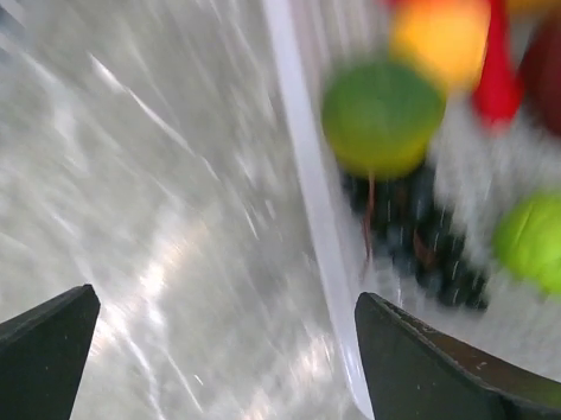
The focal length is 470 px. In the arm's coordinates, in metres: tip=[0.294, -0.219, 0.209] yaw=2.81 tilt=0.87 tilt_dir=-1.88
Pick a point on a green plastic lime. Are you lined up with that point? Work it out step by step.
Green plastic lime: at (554, 242)
Going straight down, the gripper lands at: (245, 265)
Error right in the picture ≈ 0.197 m
Error up in the picture ≈ 0.019 m
Picture right, in the arm's axes = (cos(yaw), sin(yaw)) = (cos(2.81), sin(2.81)) = (-0.946, 0.326)
Picture up, in the arm's axes = (-sin(yaw), cos(yaw)) = (-0.326, -0.946)
Move = error right × picture right + error up × picture up = 0.197 × (-0.946, 0.326) + 0.019 × (-0.326, -0.946) = (-0.193, 0.046) m
Target = tip + move = (0.294, -0.219) + (-0.193, 0.046) = (0.101, -0.173) m
Distance to move = √((-0.193)² + 0.046²) = 0.198 m
Lined up (within 0.02 m)? 0.198 ≥ 0.02, so no
